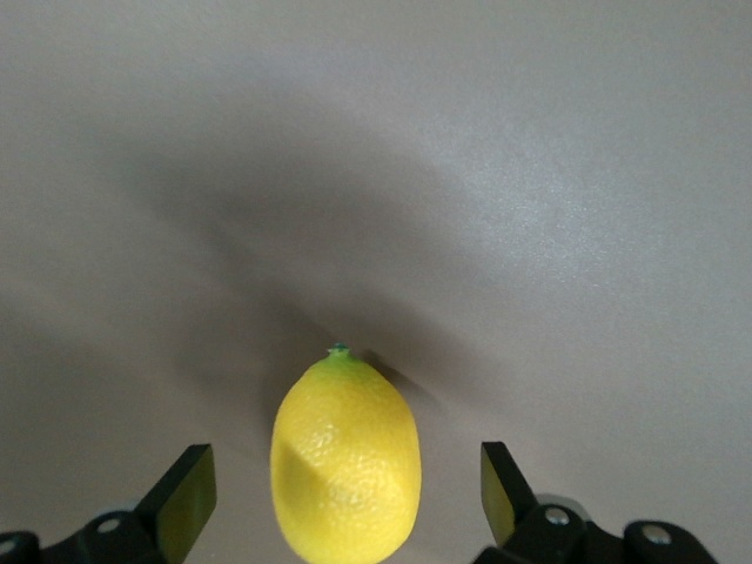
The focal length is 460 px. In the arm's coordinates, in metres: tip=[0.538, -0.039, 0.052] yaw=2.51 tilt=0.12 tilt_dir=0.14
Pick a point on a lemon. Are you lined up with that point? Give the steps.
Lemon: pixel (347, 458)
Going straight down, the gripper lands at: (348, 449)
Error right in the picture ≈ 0.000 m
Error up in the picture ≈ 0.000 m
Picture right, in the arm's axes = (cos(yaw), sin(yaw)) = (cos(2.51), sin(2.51)) = (-0.807, 0.590)
Picture up, in the arm's axes = (-sin(yaw), cos(yaw)) = (-0.590, -0.807)
Move = error right × picture right + error up × picture up = 0.000 × (-0.807, 0.590) + 0.000 × (-0.590, -0.807) = (0.000, 0.000) m
New position = tip + move = (0.538, -0.039) + (0.000, 0.000) = (0.538, -0.039) m
Length of the move = √(0.000² + 0.000²) = 0.000 m
Lined up (within 0.02 m)? 0.000 < 0.02, so yes
